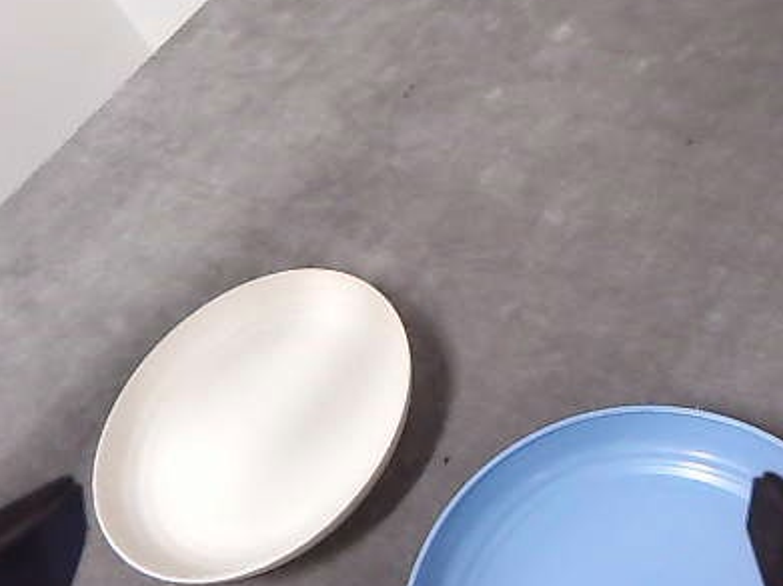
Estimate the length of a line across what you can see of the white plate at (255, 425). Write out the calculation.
Actual span: about 19.5 cm
Opposite edges: (123, 557), (384, 297)
Span in the image = sqrt((384 - 123)^2 + (557 - 297)^2) = 368 px
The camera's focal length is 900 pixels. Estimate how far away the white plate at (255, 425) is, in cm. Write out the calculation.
Distance from the camera = focal length * actual span / span in the image = 900 * 19.5 / 368 = 47.7 cm
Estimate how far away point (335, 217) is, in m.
0.62
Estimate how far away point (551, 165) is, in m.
0.57
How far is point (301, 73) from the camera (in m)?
0.75
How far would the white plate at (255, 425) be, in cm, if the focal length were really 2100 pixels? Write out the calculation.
Distance from the camera = focal length * actual span / span in the image = 2100 * 19.5 / 368 = 111.3 cm
